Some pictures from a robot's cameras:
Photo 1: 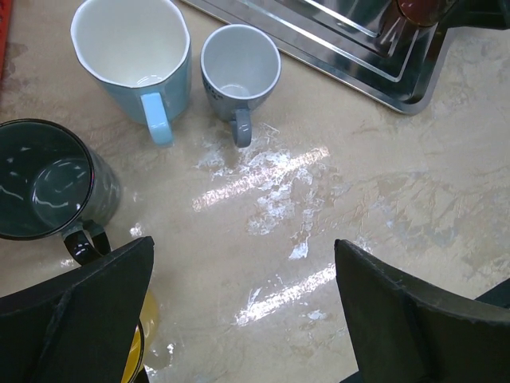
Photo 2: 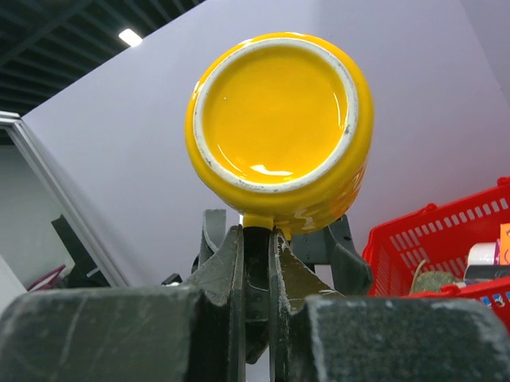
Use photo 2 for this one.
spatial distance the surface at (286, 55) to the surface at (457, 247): 74.0 centimetres.
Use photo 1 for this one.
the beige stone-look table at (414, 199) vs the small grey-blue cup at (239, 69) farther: The beige stone-look table.
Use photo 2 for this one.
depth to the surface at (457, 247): 70.0 centimetres.
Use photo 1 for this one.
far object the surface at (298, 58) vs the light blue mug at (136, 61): The surface at (298, 58).
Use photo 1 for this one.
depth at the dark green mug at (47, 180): 29.2 centimetres.
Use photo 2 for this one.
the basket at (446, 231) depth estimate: 70.2 centimetres.
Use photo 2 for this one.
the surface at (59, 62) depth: 243.8 centimetres.
